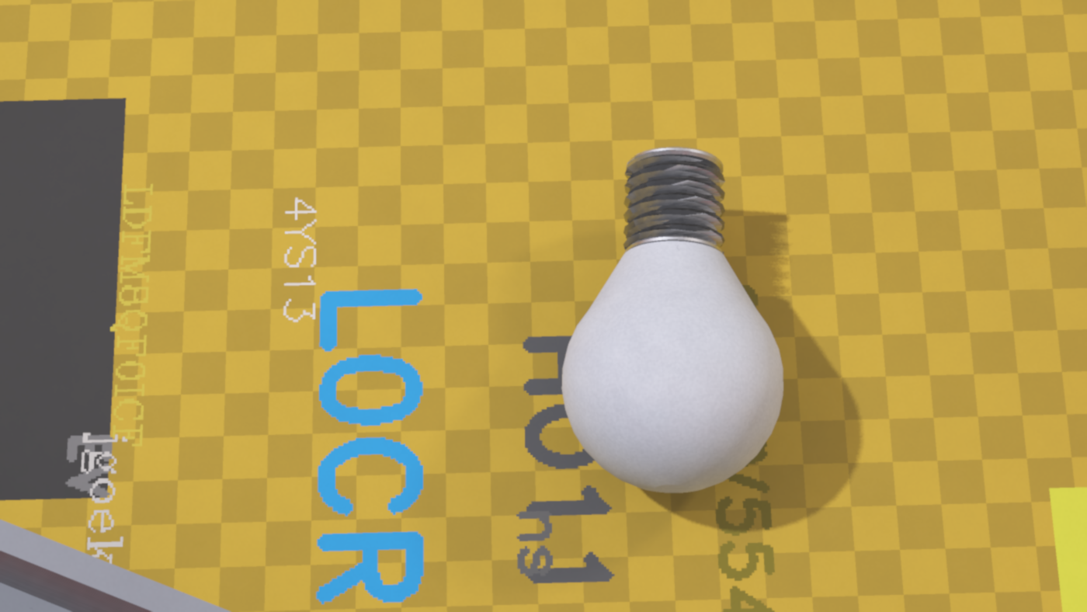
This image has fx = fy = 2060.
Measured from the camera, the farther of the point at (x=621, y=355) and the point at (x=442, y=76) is the point at (x=442, y=76).
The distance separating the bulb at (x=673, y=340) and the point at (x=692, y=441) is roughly 24 millimeters.
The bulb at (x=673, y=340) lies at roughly 485 millimeters from the camera.
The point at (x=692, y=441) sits 486 millimeters from the camera.
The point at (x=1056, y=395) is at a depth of 536 millimeters.
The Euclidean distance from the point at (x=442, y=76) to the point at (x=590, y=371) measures 116 millimeters.
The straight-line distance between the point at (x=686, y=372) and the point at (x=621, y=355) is 16 millimeters.
